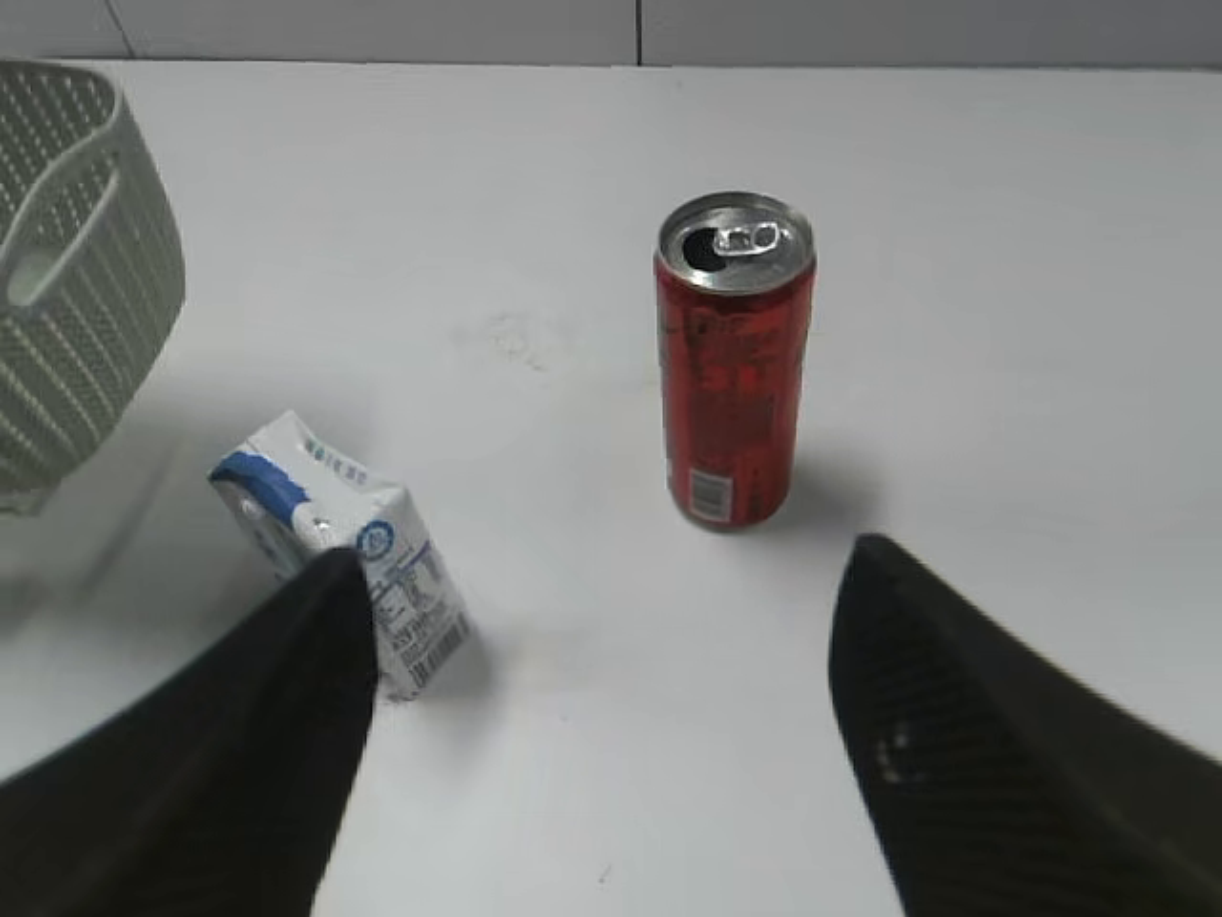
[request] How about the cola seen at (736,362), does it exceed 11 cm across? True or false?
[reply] False
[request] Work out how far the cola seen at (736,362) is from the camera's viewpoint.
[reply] 0.328 m
